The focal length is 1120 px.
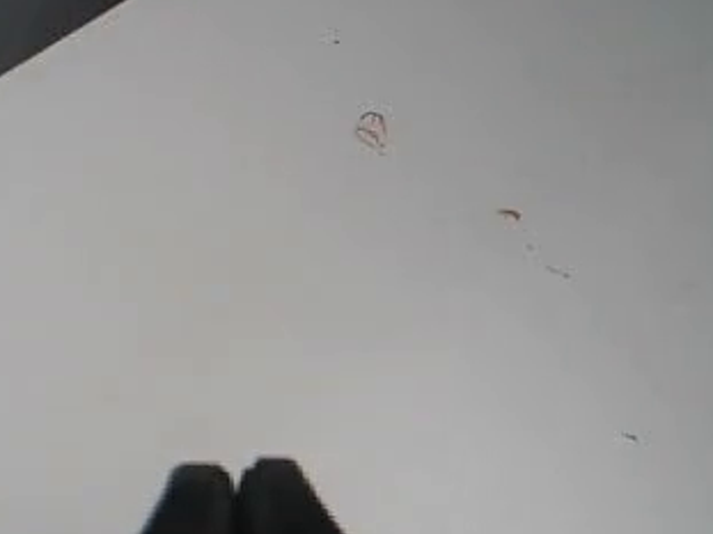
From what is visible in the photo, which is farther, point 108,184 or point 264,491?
point 108,184

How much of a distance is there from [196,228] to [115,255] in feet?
0.110

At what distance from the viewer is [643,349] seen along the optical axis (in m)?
0.418

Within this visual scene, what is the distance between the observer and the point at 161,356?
415 millimetres

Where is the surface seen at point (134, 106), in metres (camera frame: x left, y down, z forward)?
(0.094, -0.068, 0.471)

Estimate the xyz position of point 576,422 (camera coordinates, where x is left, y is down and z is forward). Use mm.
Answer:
(-76, 54, 404)

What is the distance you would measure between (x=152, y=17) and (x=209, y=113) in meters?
0.061

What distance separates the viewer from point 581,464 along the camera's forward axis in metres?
0.397

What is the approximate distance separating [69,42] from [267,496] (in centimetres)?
41.9

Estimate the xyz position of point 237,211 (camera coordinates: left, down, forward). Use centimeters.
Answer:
(4.7, -2.2, 44.6)

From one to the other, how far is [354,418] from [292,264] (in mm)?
67

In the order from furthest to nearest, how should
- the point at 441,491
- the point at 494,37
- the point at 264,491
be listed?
1. the point at 494,37
2. the point at 441,491
3. the point at 264,491

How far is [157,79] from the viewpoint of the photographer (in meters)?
0.479

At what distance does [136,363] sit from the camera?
414 mm

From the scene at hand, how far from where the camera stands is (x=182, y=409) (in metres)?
0.405

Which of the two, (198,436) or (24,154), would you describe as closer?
(198,436)

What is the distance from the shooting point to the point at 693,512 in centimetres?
39.0

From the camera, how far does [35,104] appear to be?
47.3cm

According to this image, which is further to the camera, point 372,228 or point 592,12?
point 592,12

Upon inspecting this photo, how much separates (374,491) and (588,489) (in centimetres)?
7.1

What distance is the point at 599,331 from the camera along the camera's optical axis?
421 mm

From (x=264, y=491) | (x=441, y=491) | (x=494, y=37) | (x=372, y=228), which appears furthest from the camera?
(x=494, y=37)

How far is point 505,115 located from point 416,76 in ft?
0.134
